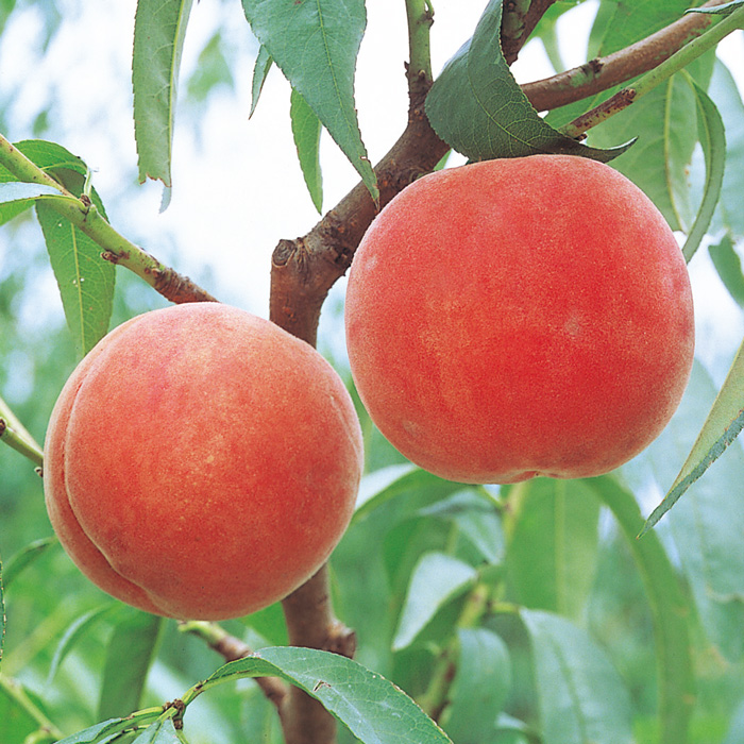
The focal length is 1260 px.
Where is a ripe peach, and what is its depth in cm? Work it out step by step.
Pixel: (521, 321)
Edge pixels: (349, 334), (690, 305)
Apparent size = sqrt((690 - 349)^2 + (334 - 305)^2) = 342 px
Actual size: about 7.9 cm
Depth = focal length * actual size / apparent size = 1260 * 7.9 / 342 = 29.1 cm
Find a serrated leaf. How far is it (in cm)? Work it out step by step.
Pixel: (712, 163)
Edge pixels: (687, 260), (706, 93)
Apparent size = sqrt((706 - 687)^2 + (260 - 93)^2) = 168 px
Actual size: about 4.7 cm
Depth = focal length * actual size / apparent size = 1260 * 4.7 / 168 = 35.2 cm
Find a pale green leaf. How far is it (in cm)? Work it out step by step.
Pixel: (307, 146)
Edge pixels: (293, 88), (319, 212)
Apparent size = sqrt((319 - 293)^2 + (212 - 88)^2) = 127 px
Actual size: about 3.6 cm
Depth = focal length * actual size / apparent size = 1260 * 3.6 / 127 = 35.7 cm
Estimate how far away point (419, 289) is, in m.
0.292
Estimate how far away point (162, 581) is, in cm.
30.5
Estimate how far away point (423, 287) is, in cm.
29.1
